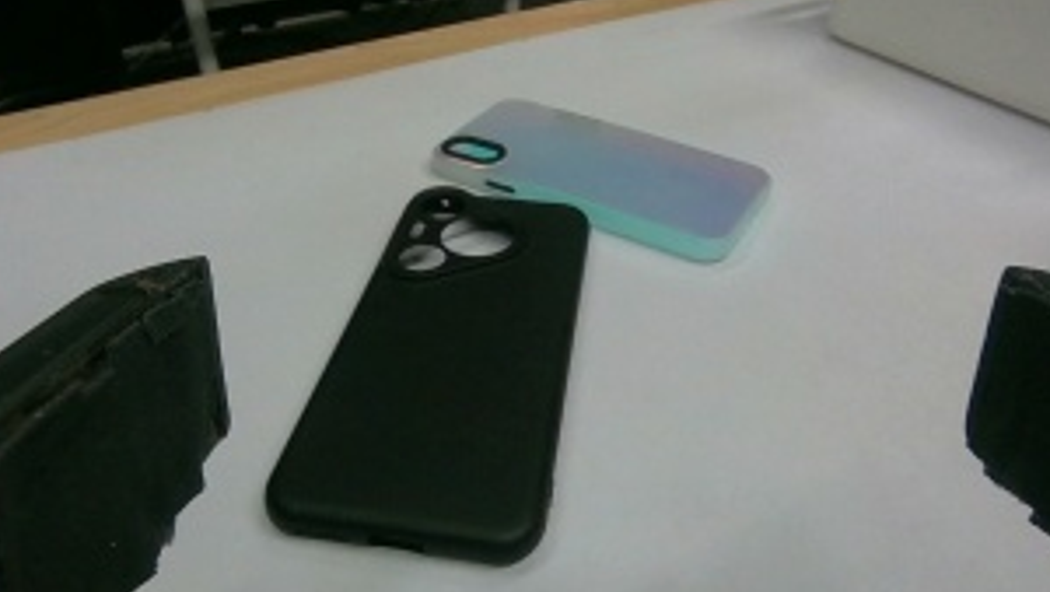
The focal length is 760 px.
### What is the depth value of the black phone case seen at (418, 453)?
Roughly 21.4 cm from the viewpoint.

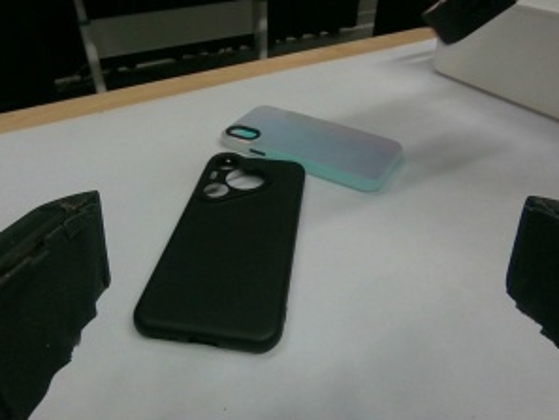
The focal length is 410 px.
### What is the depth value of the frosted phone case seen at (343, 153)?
Roughly 33.1 cm from the viewpoint.

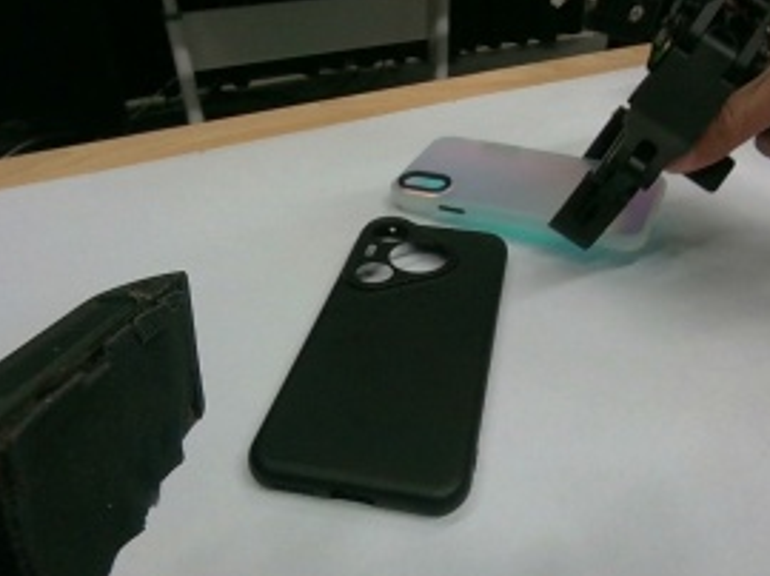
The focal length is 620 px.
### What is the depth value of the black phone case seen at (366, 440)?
Roughly 21.6 cm from the viewpoint.

